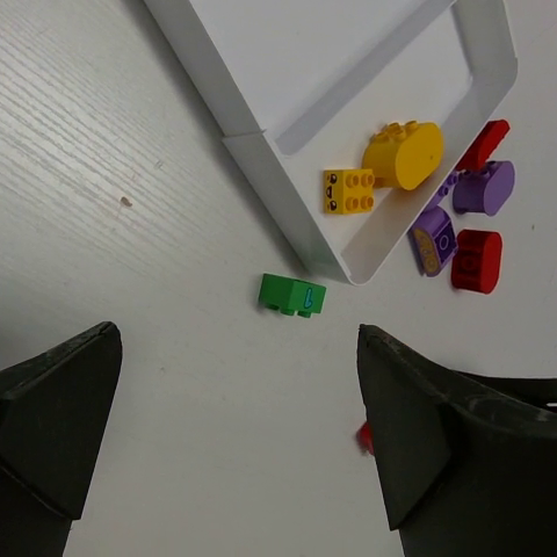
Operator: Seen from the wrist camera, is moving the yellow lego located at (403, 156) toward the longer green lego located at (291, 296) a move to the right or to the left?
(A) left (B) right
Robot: A
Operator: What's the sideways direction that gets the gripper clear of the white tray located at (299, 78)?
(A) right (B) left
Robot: B
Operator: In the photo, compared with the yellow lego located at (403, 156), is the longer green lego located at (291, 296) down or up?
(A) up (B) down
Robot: B
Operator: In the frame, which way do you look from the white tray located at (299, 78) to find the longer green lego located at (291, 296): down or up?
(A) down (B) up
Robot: A
